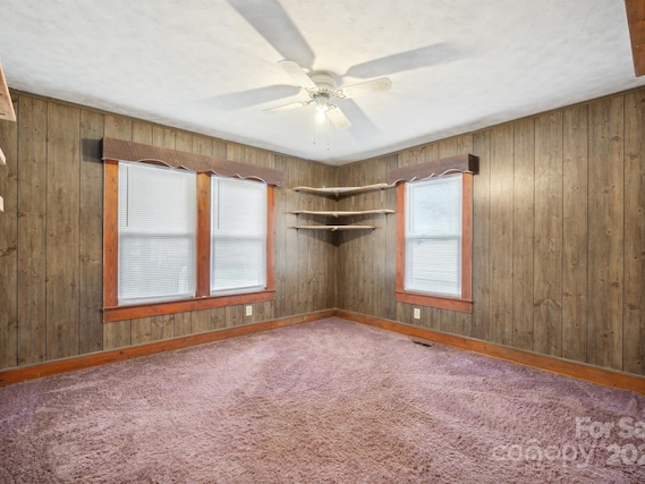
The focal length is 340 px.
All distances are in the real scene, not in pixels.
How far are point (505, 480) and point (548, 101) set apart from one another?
2.93 meters

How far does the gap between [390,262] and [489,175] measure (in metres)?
1.65

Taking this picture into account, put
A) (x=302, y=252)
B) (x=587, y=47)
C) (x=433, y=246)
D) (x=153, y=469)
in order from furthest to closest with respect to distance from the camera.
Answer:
(x=302, y=252)
(x=433, y=246)
(x=587, y=47)
(x=153, y=469)

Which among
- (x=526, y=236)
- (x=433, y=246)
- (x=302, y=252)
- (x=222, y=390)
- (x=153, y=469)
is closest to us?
(x=153, y=469)

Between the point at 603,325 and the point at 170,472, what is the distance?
336 centimetres

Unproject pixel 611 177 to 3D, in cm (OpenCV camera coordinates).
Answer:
(241, -54, 275)

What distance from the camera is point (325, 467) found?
178 cm

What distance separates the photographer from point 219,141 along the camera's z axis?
4.09 m

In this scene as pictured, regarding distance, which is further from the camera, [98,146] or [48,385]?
[98,146]

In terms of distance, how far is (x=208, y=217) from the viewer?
3.95 metres

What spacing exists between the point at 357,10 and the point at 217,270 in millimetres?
3109

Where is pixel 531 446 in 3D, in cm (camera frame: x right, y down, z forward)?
(122, 120, 194)

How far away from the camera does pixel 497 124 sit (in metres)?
3.47

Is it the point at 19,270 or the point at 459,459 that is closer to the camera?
the point at 459,459

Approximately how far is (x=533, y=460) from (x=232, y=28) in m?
3.00

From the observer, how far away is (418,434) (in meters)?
2.06

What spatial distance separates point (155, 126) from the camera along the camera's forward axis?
11.8 ft

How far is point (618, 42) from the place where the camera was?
6.79 feet

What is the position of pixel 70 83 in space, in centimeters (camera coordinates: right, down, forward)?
(-200, -127, 273)

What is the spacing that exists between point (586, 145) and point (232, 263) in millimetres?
3830

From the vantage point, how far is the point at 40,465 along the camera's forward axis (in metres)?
1.82

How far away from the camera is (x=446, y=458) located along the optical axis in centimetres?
184

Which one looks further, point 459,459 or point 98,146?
point 98,146
